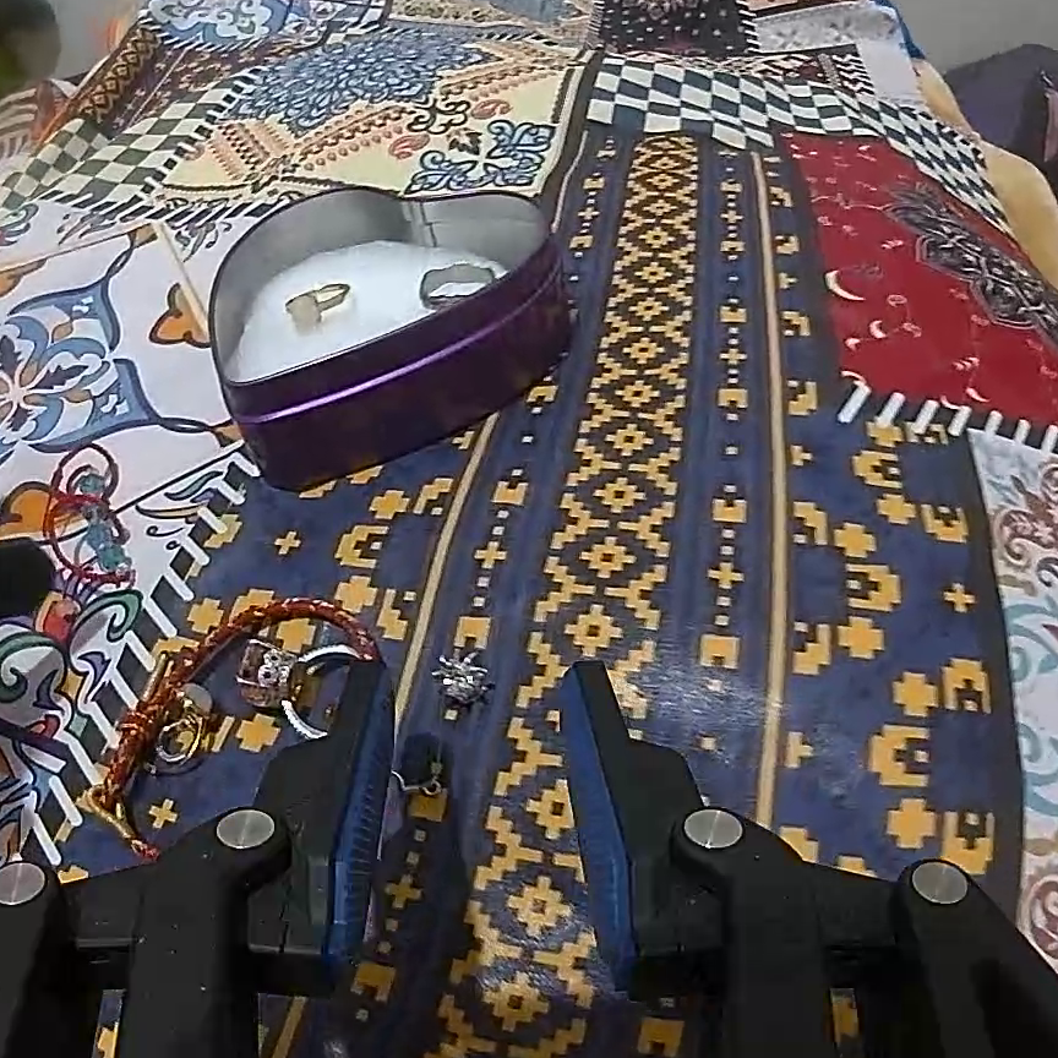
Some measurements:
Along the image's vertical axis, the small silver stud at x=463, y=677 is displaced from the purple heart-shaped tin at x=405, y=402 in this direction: down.
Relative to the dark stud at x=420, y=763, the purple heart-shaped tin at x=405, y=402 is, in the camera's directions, 0.6cm left, 7.4cm up and 4.3cm forward.
